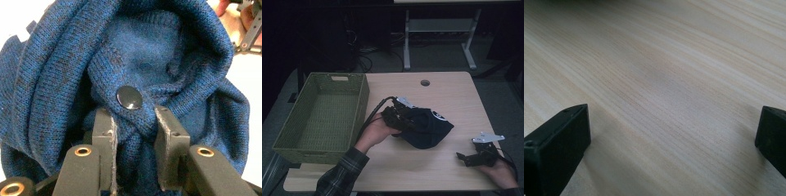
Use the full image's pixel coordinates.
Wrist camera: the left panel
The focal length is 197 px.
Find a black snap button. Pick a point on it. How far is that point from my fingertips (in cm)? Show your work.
Where the fingertips would meet: pixel (131, 121), depth: about 11.4 cm
Black snap button: pixel (129, 98), depth: about 8.9 cm
Ahead = object depth - fingertip depth = 8.9 - 11.4 = -2.5 cm
Right of the fingertips: about -0.3 cm
Down from the fingertips: about -1.2 cm
Total distance = sqrt(ahead^2 + right^2 + down^2) = sqrt((-2.5)^2 + (-0.3)^2 + (-1.2)^2) = 2.8 cm
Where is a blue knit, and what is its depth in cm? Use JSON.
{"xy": [59, 77], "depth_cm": 8.2}
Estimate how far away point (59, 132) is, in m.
0.085
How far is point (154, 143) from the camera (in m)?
0.091
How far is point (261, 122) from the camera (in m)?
0.258
